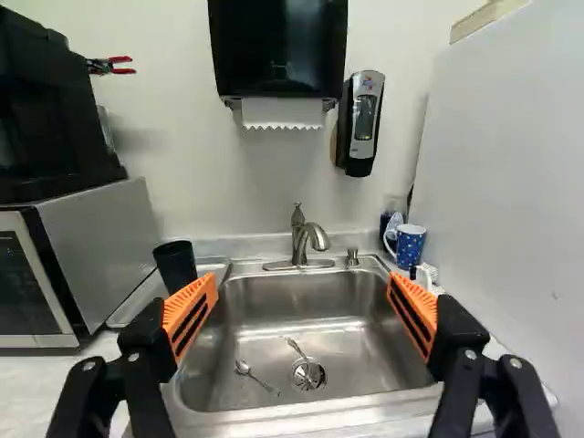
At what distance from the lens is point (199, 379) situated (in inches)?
17.67

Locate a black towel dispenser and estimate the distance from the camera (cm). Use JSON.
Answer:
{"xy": [278, 46], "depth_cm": 45.7}

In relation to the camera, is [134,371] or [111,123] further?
[111,123]

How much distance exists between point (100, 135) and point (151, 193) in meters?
0.255

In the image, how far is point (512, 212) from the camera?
428 millimetres

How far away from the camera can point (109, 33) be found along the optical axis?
1.925 ft

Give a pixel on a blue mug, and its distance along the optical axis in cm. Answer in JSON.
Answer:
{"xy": [412, 245], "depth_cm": 70.2}

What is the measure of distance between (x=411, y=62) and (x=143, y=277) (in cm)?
106.3

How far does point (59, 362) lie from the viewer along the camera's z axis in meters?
0.425

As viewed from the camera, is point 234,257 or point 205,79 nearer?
point 205,79

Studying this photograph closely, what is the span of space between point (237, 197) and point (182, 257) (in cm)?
32.4

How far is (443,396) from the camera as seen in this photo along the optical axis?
0.286 ft

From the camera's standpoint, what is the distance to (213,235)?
81.7 centimetres

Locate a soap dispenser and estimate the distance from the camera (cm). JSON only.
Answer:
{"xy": [365, 119], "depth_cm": 64.6}

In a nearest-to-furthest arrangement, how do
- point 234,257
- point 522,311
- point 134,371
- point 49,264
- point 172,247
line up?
point 134,371
point 49,264
point 522,311
point 172,247
point 234,257

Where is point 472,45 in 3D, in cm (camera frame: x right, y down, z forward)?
(41.0, -43.6, 49.8)

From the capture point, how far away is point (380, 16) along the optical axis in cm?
62.3

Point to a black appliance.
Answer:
(46,119)

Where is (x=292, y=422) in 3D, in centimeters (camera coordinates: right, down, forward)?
(-1.2, 30.6, 33.8)

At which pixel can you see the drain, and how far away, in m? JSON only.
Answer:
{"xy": [309, 372], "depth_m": 0.636}

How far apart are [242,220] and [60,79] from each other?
552 mm

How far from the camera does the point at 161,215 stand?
0.782m

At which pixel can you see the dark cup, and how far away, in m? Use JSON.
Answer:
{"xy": [175, 265], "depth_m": 0.521}
